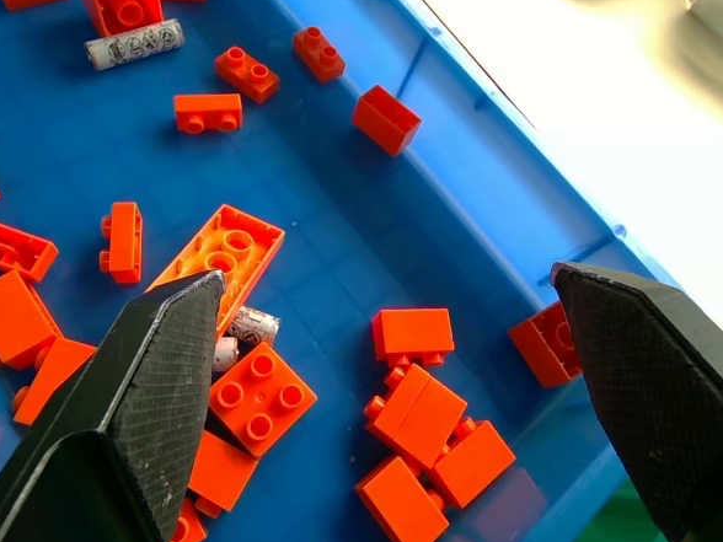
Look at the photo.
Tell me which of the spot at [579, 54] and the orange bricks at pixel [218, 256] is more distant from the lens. The spot at [579, 54]
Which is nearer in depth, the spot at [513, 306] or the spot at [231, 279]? The spot at [231, 279]
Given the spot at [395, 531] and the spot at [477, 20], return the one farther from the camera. The spot at [477, 20]
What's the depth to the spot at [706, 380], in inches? 2.4in
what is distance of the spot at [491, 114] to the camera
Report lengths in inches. 8.0in
